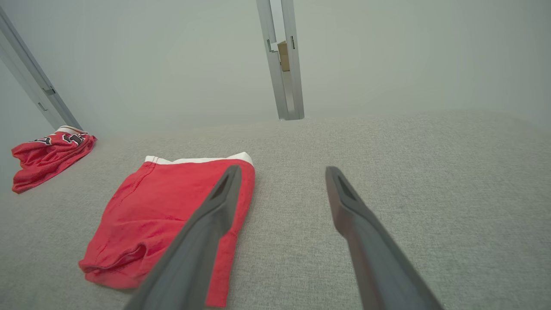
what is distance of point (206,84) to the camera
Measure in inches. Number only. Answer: 29.9
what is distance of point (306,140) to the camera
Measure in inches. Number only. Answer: 14.4
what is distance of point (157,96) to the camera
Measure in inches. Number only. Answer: 32.3
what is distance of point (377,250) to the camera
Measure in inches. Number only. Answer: 2.6
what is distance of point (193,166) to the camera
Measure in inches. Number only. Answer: 10.8
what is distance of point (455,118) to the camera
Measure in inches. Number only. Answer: 14.4
